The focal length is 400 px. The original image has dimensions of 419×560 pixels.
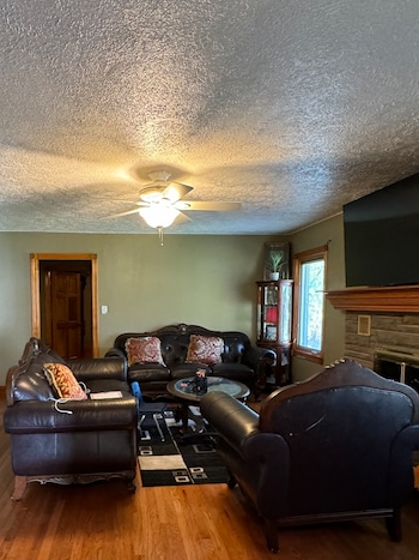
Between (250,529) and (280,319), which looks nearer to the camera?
(250,529)

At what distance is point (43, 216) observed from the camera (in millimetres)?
4898

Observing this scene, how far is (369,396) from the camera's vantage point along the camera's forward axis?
7.10 feet

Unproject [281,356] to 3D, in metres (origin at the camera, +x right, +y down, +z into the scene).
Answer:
(1.03, 1.19, 6.04)

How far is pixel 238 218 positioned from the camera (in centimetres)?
542

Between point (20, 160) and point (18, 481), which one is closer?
point (18, 481)

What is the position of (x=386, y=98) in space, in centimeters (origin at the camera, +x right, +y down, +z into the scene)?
(90, -92, 245)

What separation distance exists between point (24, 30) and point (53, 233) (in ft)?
15.3

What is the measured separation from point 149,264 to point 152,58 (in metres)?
4.54

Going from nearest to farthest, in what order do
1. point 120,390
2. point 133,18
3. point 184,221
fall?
1. point 133,18
2. point 120,390
3. point 184,221

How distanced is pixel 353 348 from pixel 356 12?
3.57 meters

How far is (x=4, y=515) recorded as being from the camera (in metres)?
2.29

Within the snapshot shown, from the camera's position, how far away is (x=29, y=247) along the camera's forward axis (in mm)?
5900

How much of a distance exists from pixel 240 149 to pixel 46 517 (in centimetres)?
281

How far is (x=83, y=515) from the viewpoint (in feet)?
7.75

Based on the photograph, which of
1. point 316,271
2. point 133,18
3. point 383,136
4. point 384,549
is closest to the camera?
point 133,18

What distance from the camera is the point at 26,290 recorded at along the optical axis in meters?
5.85

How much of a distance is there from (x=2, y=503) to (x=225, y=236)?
16.3ft

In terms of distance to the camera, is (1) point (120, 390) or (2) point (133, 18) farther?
(1) point (120, 390)

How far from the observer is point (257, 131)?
2.73 metres

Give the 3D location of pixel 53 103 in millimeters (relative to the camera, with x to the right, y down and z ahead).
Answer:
(-844, -907, 2202)

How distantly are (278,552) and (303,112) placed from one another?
96.7 inches

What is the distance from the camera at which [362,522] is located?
2.46m
